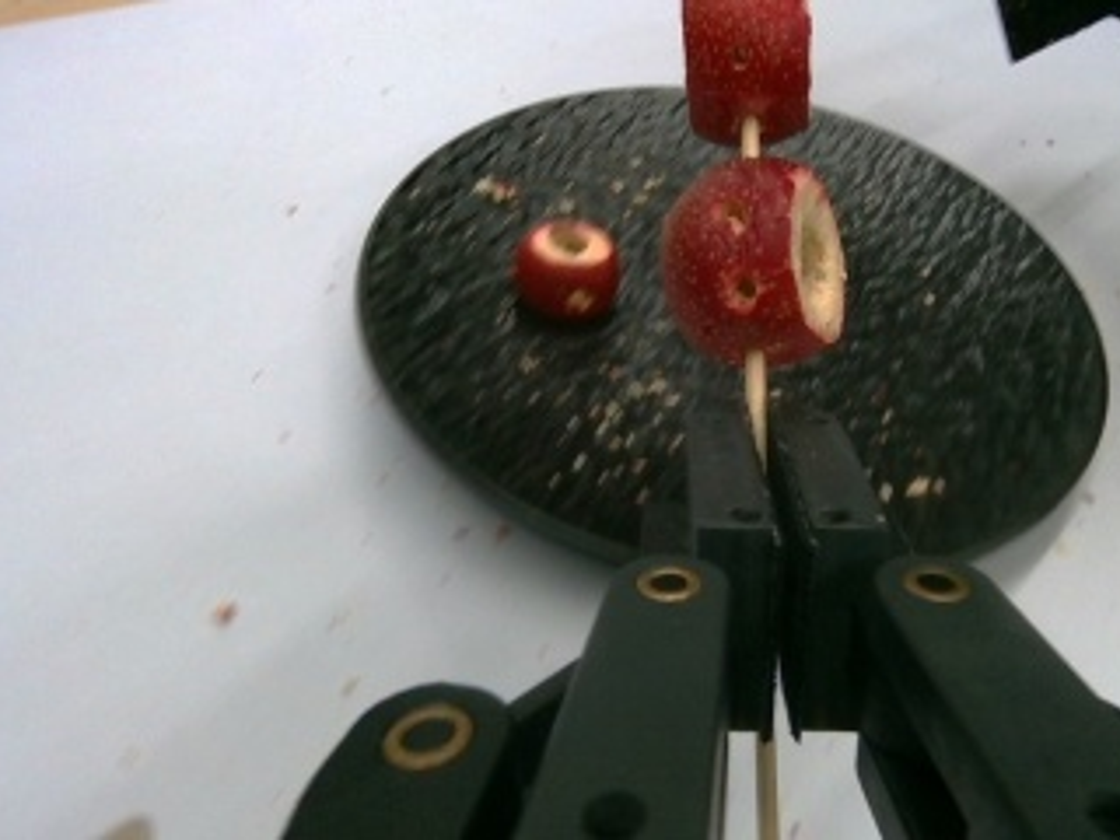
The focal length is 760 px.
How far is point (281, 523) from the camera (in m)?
0.172
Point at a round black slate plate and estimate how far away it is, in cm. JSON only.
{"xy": [960, 383], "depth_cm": 21.0}
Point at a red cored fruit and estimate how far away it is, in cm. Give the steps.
Pixel: (754, 253)
Endpoints: (754, 159), (754, 348)
Span in the image = 348 − 159 = 189 px
Actual span ≈ 2.1 cm
Distance = focal length × actual span / span in the image = 760 × 2.1 / 189 = 8.4 cm
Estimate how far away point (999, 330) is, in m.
0.223
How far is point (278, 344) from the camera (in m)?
0.207
